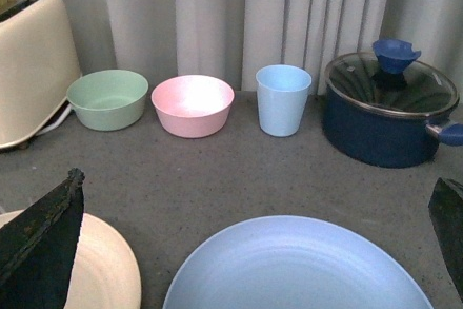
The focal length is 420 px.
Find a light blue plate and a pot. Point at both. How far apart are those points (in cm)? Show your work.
Light blue plate: pixel (276, 279), depth ≈ 38.7 cm
Pot: pixel (390, 103), depth ≈ 50.0 cm
Offset in the image plane ≈ 22.2 cm
Depth offset = 50.0 - 38.7 = 11.3 cm
Total distance = √(offset in the image plane² + depth offset²) = √(22.2² + 11.3²) = 24.9 cm
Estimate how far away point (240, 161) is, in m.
0.536
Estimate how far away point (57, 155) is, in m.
0.544
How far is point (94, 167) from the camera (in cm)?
52.6
